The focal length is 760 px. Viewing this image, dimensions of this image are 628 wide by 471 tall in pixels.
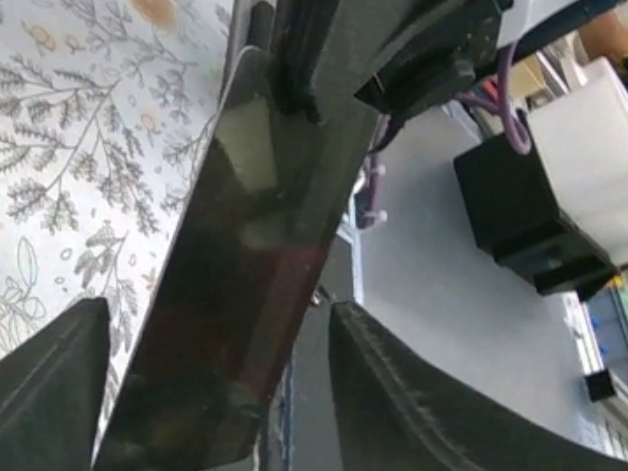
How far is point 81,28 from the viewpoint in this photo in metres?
0.37

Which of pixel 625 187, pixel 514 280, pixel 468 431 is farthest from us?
pixel 514 280

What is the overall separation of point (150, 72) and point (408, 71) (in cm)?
14.0

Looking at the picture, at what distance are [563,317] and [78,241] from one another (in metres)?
0.64

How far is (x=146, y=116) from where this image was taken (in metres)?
0.38

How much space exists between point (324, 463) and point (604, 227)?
40.4cm

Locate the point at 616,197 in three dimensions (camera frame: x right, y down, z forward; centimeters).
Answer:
(24.9, -3.2, 65.8)

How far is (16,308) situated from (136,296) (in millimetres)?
61

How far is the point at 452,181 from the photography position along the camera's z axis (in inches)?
28.77

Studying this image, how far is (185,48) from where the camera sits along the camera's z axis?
0.44m

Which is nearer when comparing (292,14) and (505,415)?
(505,415)

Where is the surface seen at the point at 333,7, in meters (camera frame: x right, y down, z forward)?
(0.003, -0.038, 0.127)

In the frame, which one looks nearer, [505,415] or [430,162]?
[505,415]

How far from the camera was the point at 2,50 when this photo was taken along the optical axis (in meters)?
0.32

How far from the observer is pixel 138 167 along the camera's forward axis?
0.36 metres

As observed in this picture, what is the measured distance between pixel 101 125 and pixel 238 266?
0.24m

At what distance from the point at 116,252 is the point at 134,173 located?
0.05m

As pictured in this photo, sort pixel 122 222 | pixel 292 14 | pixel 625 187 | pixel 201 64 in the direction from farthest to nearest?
pixel 625 187 > pixel 201 64 > pixel 122 222 > pixel 292 14

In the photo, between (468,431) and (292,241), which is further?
(292,241)

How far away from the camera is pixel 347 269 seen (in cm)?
47.9

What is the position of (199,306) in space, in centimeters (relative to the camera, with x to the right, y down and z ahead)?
(-2.1, 1.3, 13.4)

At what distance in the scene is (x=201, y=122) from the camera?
0.42 metres

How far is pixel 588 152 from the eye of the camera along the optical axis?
66.0 centimetres
